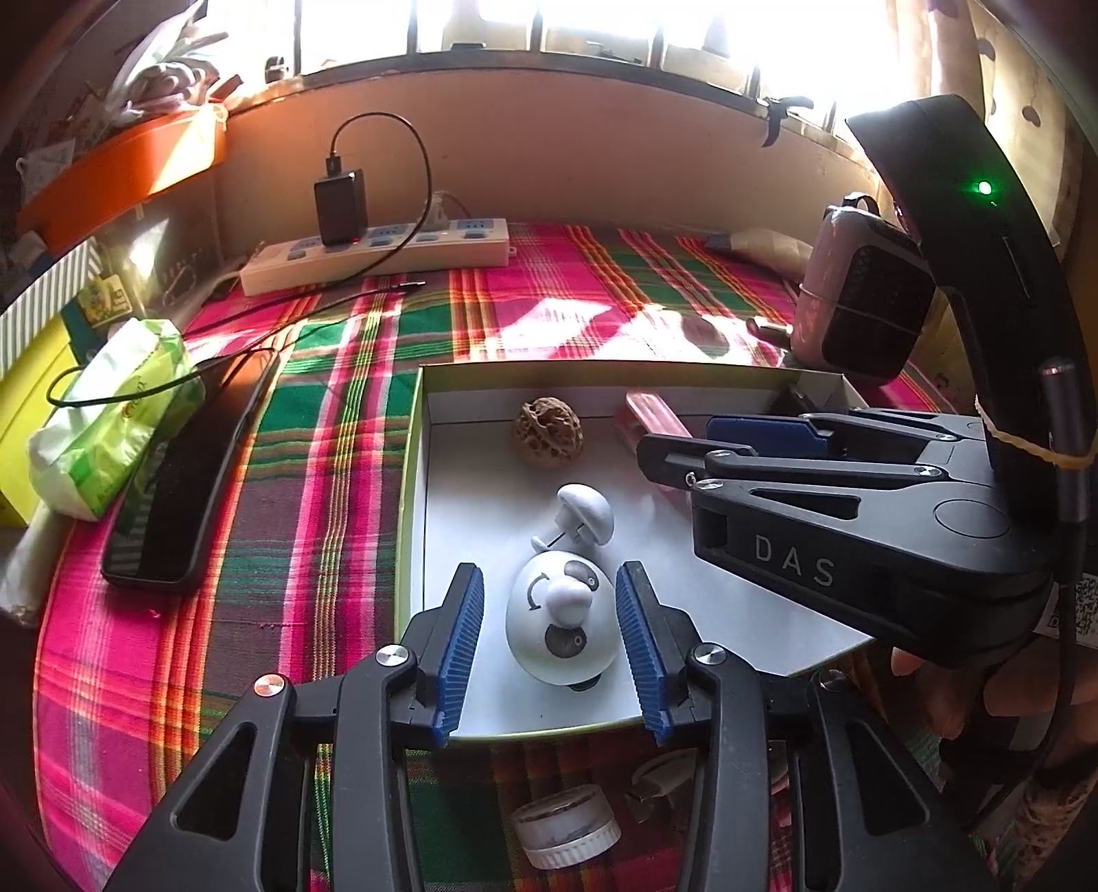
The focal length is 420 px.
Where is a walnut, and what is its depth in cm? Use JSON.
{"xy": [547, 434], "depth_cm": 16.8}
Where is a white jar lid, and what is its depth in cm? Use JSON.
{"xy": [567, 824], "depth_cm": 7.8}
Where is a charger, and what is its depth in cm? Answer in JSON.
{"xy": [341, 208], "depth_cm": 28.1}
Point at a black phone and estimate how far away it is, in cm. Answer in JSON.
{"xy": [189, 474], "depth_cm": 15.5}
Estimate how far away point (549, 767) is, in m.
0.107
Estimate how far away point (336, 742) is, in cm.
5.2
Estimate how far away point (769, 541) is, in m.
0.075
